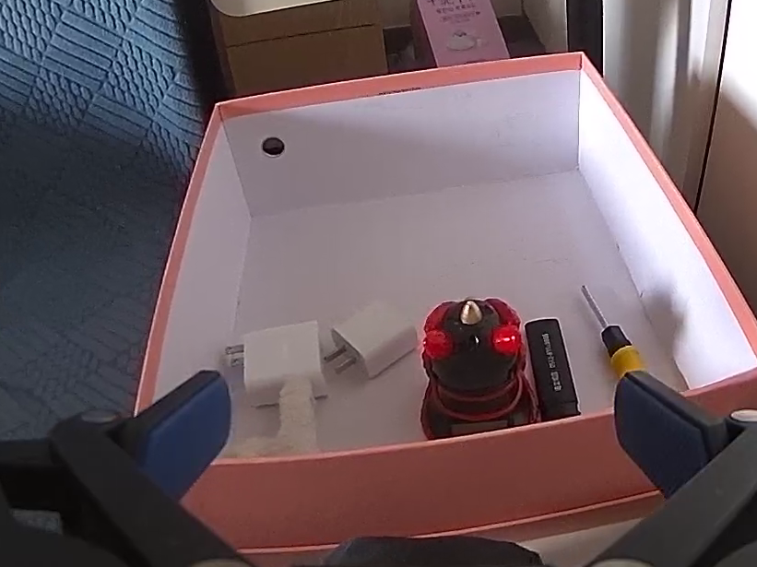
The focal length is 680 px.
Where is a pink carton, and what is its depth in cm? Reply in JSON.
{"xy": [455, 23], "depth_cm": 138.1}
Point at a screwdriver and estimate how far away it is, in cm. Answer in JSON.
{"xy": [614, 336], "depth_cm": 42.7}
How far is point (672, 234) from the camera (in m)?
0.393
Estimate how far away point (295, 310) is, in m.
0.505
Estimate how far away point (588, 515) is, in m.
0.312
